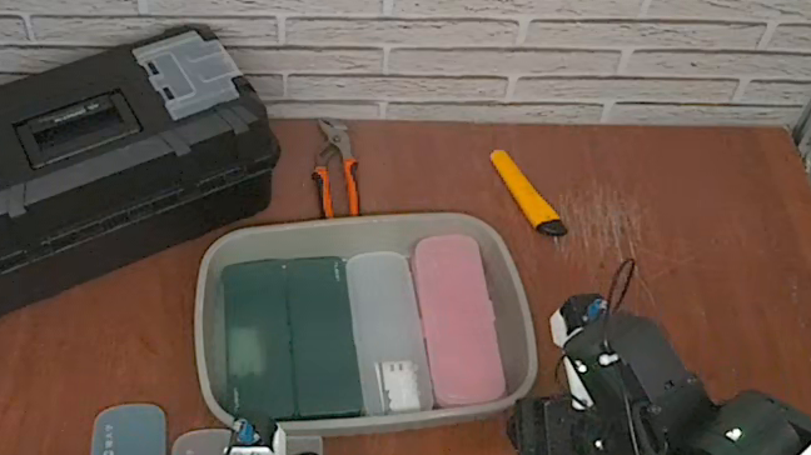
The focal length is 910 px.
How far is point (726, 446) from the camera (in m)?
0.567
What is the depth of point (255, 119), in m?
1.019
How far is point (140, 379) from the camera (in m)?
0.992
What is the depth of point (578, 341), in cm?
66.3
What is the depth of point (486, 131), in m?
1.241
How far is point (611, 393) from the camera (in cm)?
63.4
